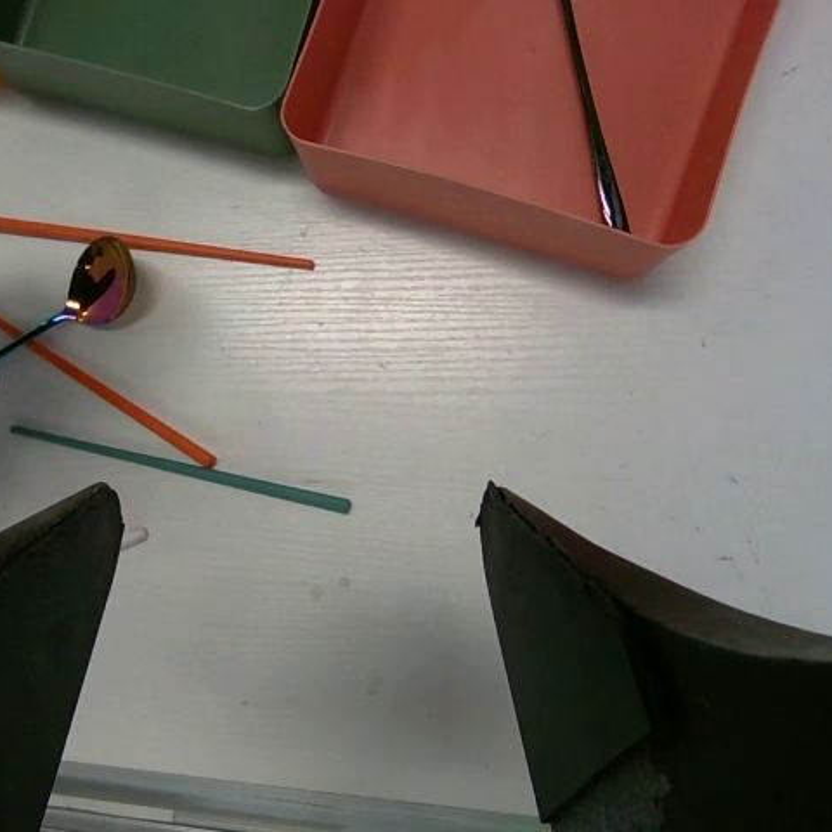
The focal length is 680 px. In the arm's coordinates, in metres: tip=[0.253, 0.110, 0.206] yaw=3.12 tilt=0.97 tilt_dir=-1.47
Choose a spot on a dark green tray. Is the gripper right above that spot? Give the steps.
Dark green tray: pixel (201, 68)
Spot straight below the gripper: (378, 486)
Gap right in the image ≈ -0.095 m
Gap up in the image ≈ 0.220 m
Image right, in the arm's axes = (cos(yaw), sin(yaw)) = (cos(3.12), sin(3.12)) = (-1.000, 0.022)
Image up, in the arm's axes = (-sin(yaw), cos(yaw)) = (-0.022, -1.000)
Move = gap right · image right + gap up · image up = -0.095 · (-1.000, 0.022) + 0.220 · (-0.022, -1.000) = (0.090, -0.222) m
Target = tip + move = (0.253, 0.110) + (0.090, -0.222) = (0.343, -0.112) m
Distance to move = √(0.090² + (-0.222)²) = 0.240 m
Lined up (within 0.02 m)? 0.240 ≥ 0.02, so no
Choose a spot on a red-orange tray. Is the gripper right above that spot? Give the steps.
Red-orange tray: pixel (429, 108)
Spot straight below the gripper: (378, 486)
Gap right in the image ≈ 0.025 m
Gap up in the image ≈ 0.191 m
Image right, in the arm's axes = (cos(yaw), sin(yaw)) = (cos(3.12), sin(3.12)) = (-1.000, 0.022)
Image up, in the arm's axes = (-sin(yaw), cos(yaw)) = (-0.022, -1.000)
Move = gap right · image right + gap up · image up = 0.025 · (-1.000, 0.022) + 0.191 · (-0.022, -1.000) = (-0.029, -0.190) m
Target = tip + move = (0.253, 0.110) + (-0.029, -0.190) = (0.224, -0.080) m
Distance to move = √((-0.029)² + (-0.190)²) = 0.192 m
Lined up (within 0.02 m)? 0.192 ≥ 0.02, so no
